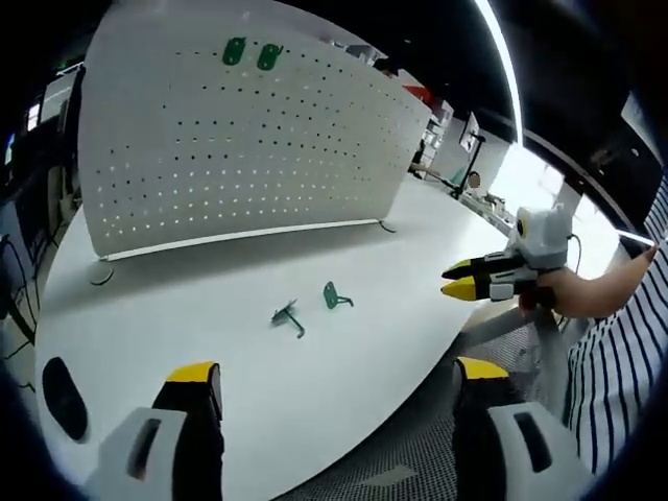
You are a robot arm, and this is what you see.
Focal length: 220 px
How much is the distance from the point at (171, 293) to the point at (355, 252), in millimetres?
355

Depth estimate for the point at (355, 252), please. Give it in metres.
0.466

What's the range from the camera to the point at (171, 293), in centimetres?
24.0

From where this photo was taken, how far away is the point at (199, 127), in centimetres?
21.8

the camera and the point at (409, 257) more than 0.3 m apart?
Yes

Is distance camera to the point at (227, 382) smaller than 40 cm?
Yes

